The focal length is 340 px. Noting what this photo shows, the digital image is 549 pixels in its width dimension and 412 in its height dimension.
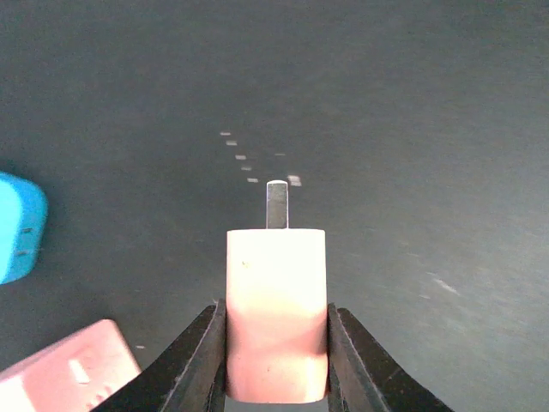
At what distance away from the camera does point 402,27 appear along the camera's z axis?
15.6 centimetres

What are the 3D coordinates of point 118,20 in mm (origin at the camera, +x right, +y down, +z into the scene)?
(-81, -97, 174)

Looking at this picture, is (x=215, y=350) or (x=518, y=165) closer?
(x=215, y=350)

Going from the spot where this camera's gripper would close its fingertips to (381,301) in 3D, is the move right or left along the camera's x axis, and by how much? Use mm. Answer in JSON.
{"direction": "right", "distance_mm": 52}

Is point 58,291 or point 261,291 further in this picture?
point 58,291

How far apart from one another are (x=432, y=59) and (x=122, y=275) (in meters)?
0.191

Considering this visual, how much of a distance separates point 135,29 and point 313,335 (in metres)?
0.173

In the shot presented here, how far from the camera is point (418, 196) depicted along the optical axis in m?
0.161

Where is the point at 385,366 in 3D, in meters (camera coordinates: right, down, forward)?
(0.021, 0.030, 0.063)

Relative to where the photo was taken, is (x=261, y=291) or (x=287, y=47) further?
(x=287, y=47)

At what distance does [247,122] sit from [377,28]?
0.075m

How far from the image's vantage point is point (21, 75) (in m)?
0.183

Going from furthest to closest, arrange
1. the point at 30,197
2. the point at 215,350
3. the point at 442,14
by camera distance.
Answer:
the point at 30,197, the point at 442,14, the point at 215,350

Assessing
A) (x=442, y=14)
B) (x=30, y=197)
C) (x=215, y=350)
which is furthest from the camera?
(x=30, y=197)

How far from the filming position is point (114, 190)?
0.592 ft

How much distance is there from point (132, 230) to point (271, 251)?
0.123 metres

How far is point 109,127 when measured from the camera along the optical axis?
0.585 feet

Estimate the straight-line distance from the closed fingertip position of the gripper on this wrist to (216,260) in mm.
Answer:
86

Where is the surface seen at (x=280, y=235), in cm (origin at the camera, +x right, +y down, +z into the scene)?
(0.1, 0.7, 8.4)

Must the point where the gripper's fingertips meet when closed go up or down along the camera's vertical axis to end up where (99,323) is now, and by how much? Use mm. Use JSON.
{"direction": "down", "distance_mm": 28}

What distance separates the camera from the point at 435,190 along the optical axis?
0.523 ft

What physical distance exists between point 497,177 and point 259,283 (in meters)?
0.134

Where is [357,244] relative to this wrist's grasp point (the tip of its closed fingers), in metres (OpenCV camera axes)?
(0.040, -0.015, 0.070)

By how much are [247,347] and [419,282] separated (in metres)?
0.113

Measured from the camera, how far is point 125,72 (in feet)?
0.575

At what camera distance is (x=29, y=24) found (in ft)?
0.592

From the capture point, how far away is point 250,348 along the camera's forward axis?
3.16 inches
